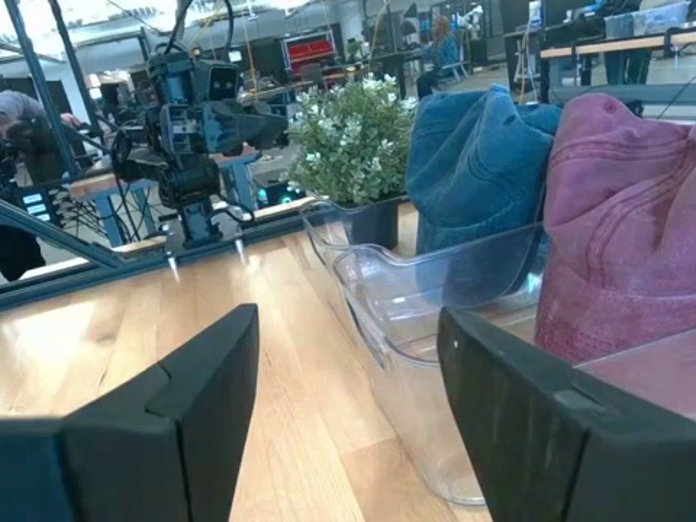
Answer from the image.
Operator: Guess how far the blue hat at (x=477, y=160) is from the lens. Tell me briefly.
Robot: About 36.7 centimetres from the camera.
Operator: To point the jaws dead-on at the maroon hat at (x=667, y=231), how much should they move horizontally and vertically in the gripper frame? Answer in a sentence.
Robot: The alignment correction needed for the maroon hat at (x=667, y=231) in the gripper's own frame is 20.3 centimetres to the right and 2.4 centimetres down.
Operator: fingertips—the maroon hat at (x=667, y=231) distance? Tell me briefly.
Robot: 26.2 centimetres from the fingertips.
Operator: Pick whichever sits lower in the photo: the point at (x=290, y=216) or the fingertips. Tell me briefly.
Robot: The fingertips are lower in the photo.
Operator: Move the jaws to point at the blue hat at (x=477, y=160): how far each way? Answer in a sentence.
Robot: Adjust 12.7 centimetres to the right and 0.0 centimetres up.
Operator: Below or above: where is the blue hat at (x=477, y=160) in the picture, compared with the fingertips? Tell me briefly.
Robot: The blue hat at (x=477, y=160) appears above the fingertips in the picture.
